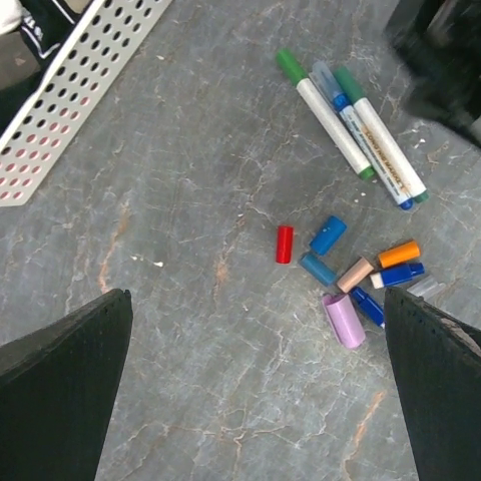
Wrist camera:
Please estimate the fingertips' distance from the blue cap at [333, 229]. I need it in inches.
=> around 8.0 inches
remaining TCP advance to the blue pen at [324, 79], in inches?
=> around 9.3 inches
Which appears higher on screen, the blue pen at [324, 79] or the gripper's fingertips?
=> the blue pen at [324, 79]
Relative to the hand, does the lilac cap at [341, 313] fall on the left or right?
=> right
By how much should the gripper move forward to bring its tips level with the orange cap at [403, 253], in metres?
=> around 0.126 metres
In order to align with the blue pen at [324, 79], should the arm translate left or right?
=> right
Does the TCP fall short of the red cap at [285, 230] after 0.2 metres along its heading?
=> no
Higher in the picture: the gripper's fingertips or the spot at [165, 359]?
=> the gripper's fingertips
